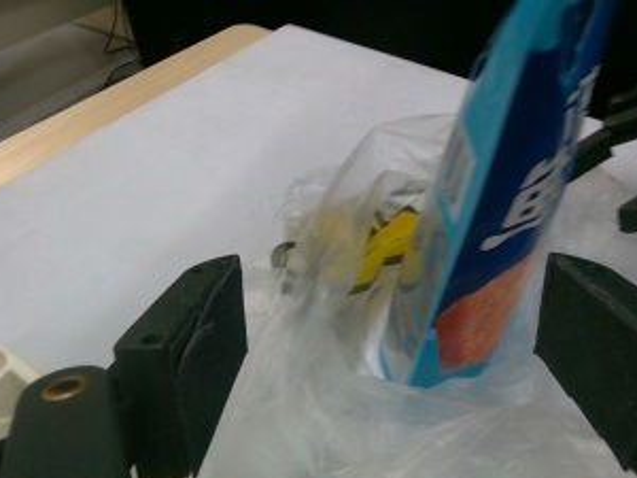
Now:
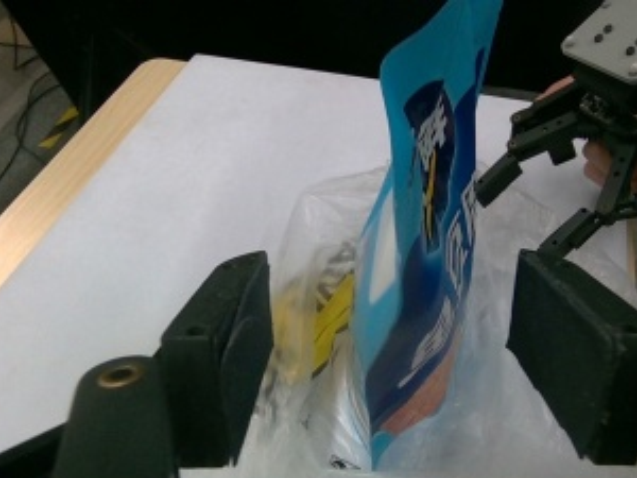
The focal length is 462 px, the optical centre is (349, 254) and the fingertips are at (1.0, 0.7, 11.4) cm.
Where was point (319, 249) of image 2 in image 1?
[384, 175]
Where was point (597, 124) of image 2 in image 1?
out of view
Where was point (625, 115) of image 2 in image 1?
out of view
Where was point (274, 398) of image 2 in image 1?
[310, 292]
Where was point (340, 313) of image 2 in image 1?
[394, 240]
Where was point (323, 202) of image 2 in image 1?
[396, 139]
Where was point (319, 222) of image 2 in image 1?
[388, 155]
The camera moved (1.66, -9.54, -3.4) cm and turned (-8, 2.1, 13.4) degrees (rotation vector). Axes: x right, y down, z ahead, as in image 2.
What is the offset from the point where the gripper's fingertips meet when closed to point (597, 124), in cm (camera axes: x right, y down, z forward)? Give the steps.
Same point in image 1: out of view, so can't triangulate
Depth by eye ~ 30.9 cm
Right of the camera ~ 16.8 cm
Down from the camera ~ -8.8 cm
From the fingertips = (right, down, depth) - fingertips = (16.8, -8.8, 30.9) - (1.0, 0.7, 11.4) = (15.8, -9.5, 19.5) cm
Between the fingers? no
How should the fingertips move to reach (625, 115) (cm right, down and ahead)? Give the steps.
Same point in image 1: out of view, so can't triangulate
Depth by eye ~ 29.0 cm
Right of the camera ~ 17.5 cm
Down from the camera ~ -8.8 cm
From the fingertips = (right, down, depth) - fingertips = (17.5, -8.8, 29.0) - (1.0, 0.7, 11.4) = (16.5, -9.5, 17.6) cm
Between the fingers? no
